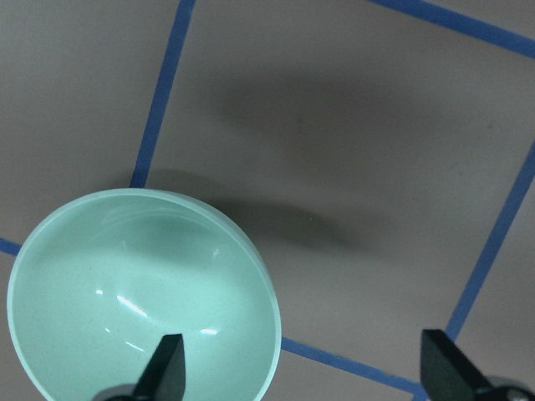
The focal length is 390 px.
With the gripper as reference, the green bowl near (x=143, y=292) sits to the left.
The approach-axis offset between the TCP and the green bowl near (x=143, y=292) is 10.0 cm.
